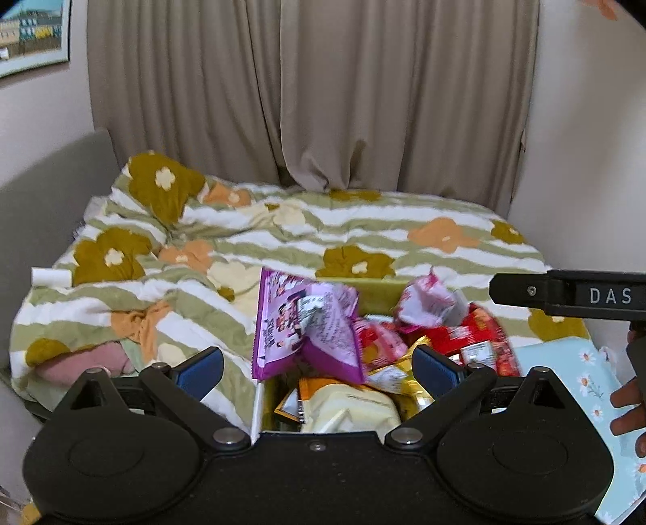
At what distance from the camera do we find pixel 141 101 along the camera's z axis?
3.426 ft

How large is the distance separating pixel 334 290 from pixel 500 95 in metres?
1.486

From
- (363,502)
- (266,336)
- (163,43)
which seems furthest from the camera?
(163,43)

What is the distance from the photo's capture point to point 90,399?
0.073 meters

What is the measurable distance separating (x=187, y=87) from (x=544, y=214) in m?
1.763

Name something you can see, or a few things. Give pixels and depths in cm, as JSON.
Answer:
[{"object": "purple packet", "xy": [303, 323], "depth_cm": 26.4}]

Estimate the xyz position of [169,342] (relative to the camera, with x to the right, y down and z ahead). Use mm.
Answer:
(-334, 139, 607)

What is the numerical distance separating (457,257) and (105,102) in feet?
5.580

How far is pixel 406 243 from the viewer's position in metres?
1.018

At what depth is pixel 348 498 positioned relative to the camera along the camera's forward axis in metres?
0.043

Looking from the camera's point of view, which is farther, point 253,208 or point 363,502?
point 253,208

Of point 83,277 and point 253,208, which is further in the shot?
point 253,208

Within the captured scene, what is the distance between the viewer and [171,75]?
99.8 centimetres

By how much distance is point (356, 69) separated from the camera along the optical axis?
1.023m

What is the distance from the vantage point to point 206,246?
95.8 cm

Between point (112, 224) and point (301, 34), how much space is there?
3.349 ft

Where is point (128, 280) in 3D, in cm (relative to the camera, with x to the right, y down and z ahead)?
(-55.0, -0.1, 75.1)

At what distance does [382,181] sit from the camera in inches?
54.87
